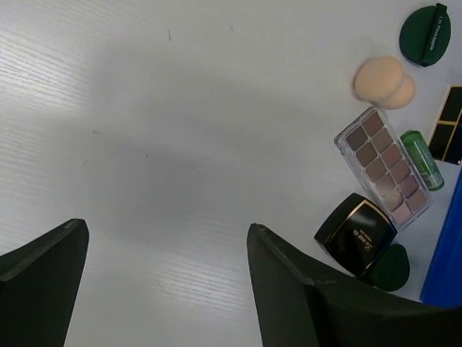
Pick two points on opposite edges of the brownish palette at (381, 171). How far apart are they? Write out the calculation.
Actual size ~ 5.4 cm
Opposite edges: (362, 184), (406, 155)
Size in pixels = sqrt((406 - 362)**2 + (184 - 155)**2) = 53 px
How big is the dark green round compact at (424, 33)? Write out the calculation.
Actual size ~ 5.1 cm
Opposite edges: (424, 8), (424, 66)
Size in pixels = 66 - 8 = 58 px
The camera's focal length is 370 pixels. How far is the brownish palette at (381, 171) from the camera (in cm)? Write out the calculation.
Depth = focal length * actual size / size in pixels = 370 * 5.4 / 53 = 37.7 cm
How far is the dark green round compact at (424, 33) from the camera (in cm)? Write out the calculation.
Depth = focal length * actual size / size in pixels = 370 * 5.1 / 58 = 32.5 cm
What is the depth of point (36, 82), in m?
0.282
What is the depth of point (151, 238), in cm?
33.4
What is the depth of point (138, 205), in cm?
32.4
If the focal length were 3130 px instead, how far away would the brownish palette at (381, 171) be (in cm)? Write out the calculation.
Depth = focal length * actual size / size in pixels = 3130 * 5.4 / 53 = 318.9 cm
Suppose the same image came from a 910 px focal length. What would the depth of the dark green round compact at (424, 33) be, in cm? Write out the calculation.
Depth = focal length * actual size / size in pixels = 910 * 5.1 / 58 = 80.0 cm
